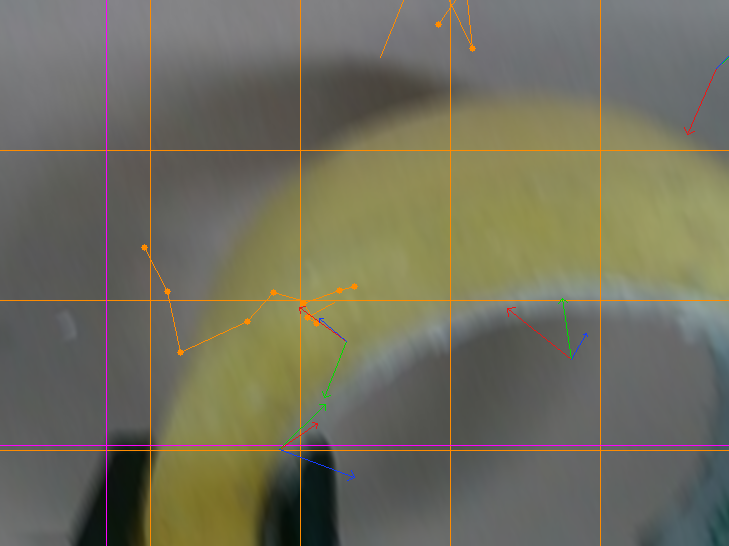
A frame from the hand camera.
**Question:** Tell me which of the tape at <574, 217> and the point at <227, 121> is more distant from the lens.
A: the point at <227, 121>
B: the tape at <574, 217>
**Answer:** A: the point at <227, 121>

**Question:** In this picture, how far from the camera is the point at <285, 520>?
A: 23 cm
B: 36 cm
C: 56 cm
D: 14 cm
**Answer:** D: 14 cm

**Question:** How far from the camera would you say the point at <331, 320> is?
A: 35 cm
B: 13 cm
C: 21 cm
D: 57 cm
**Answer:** B: 13 cm

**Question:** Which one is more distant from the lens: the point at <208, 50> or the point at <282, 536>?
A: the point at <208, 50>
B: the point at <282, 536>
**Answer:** A: the point at <208, 50>

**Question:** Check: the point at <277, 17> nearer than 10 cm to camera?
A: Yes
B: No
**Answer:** B: No

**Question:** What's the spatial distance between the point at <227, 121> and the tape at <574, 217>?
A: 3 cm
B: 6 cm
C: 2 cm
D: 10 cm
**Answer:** D: 10 cm

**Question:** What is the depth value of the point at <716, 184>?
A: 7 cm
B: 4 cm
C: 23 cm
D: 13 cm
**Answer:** D: 13 cm

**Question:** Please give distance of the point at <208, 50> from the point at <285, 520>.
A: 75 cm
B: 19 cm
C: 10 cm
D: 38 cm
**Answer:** C: 10 cm

